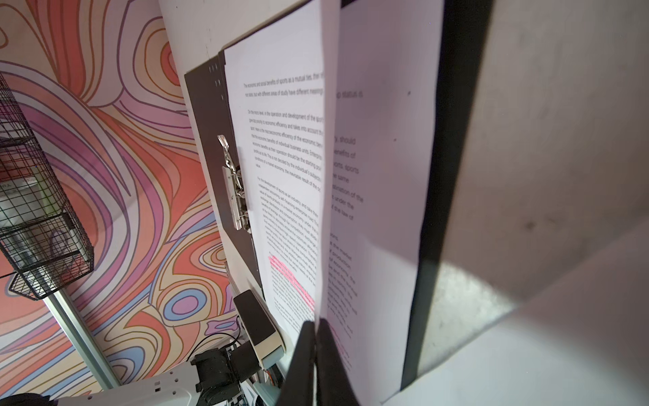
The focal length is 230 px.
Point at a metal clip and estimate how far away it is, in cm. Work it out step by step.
Location: (233, 178)
Endpoints: (224, 136), (243, 228)
Apparent size = sqrt((243 - 224)^2 + (228 - 136)^2) = 94 px
Physical size ≈ 10.2 cm
Distance = focal length * physical size / apparent size = 230 * 10.2 / 94 = 25.0 cm
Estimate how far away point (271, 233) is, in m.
0.24
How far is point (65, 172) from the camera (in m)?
0.50
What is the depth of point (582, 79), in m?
0.05
